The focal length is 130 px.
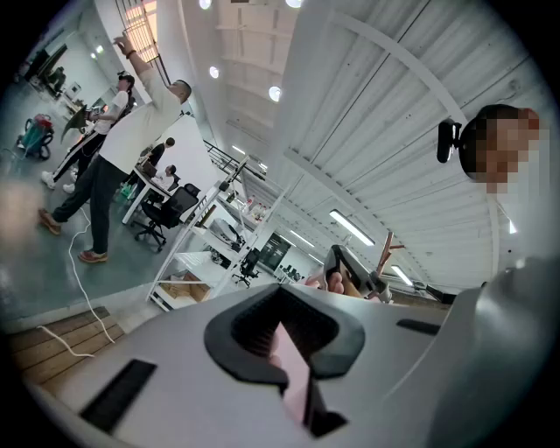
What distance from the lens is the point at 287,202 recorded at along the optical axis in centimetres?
405.6

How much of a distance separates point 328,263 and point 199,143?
6.341 metres

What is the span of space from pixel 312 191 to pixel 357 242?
217.4cm

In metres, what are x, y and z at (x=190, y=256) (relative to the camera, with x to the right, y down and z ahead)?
(-1.079, 0.413, 1.410)

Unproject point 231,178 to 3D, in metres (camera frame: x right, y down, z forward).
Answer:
(-0.496, -0.461, 1.298)

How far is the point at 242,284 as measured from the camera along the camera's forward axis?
3605 mm

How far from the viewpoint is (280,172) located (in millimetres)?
3008

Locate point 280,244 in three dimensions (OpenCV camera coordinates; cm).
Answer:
(5.9, 89.2, 539.7)

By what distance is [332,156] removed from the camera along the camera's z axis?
5.787ft

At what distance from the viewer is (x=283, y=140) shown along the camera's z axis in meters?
1.784

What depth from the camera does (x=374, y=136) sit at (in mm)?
1141

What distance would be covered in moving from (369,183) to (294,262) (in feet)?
14.673

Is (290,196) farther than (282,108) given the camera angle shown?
Yes

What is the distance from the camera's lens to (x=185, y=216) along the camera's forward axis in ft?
13.246

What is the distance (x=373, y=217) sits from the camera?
7.374 feet

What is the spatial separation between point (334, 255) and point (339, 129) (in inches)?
69.32

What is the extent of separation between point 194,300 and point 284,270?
4.307 m

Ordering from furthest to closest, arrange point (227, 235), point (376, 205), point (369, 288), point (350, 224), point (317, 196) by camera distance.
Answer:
point (317, 196) → point (350, 224) → point (376, 205) → point (227, 235) → point (369, 288)

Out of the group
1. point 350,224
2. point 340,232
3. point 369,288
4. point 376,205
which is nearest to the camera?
point 369,288

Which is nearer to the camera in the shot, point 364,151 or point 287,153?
point 364,151

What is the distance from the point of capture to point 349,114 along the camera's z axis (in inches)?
43.10

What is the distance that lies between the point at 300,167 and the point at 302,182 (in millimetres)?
709

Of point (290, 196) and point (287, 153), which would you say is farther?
point (290, 196)
